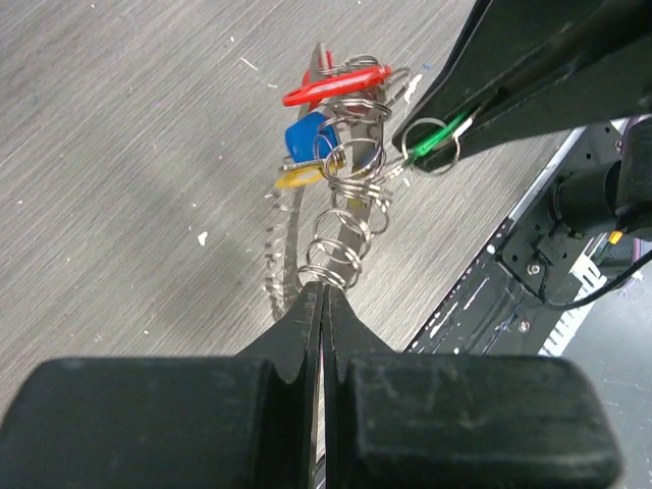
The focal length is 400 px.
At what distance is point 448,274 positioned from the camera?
0.367 m

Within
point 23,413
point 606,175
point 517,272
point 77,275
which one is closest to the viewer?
point 23,413

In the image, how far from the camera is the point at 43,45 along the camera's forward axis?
11.91 inches

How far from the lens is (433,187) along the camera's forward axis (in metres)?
0.370

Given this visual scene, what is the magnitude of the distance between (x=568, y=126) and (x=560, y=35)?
2.2 centimetres

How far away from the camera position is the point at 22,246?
0.289 m

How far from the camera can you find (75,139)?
0.303 m

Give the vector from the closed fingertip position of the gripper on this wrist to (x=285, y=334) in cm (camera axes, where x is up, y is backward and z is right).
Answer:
(-0.4, 5.6, -0.7)

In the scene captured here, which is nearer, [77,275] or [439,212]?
[77,275]

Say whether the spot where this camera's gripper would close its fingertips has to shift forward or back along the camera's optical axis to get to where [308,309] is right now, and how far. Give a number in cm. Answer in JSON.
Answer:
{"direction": "back", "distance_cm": 3.7}

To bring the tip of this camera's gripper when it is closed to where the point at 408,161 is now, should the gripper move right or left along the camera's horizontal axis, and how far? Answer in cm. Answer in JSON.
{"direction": "right", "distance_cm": 2.9}

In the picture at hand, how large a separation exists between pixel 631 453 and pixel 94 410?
1.722ft

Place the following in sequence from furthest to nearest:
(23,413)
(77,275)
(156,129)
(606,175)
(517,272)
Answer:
(517,272)
(606,175)
(156,129)
(77,275)
(23,413)

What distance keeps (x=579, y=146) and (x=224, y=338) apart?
15.50 inches

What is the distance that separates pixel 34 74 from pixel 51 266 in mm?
146

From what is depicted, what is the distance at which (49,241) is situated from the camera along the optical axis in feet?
0.962

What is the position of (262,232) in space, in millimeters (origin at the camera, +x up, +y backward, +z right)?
(11, -330, -53)

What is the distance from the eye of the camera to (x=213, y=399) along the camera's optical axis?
0.032 metres

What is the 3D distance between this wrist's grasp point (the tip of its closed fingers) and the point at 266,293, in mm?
185

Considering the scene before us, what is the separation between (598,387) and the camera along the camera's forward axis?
394 mm

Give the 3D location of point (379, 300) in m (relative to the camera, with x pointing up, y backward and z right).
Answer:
(-0.047, -0.350, 0.047)

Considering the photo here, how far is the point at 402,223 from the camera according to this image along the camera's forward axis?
0.360 m

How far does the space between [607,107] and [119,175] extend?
12.44 inches

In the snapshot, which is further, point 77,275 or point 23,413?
point 77,275

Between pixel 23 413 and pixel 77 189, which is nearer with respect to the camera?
pixel 23 413

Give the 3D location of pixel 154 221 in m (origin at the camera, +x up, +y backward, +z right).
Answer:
(0.019, -0.311, -0.135)

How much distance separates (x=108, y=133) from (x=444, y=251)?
300 mm
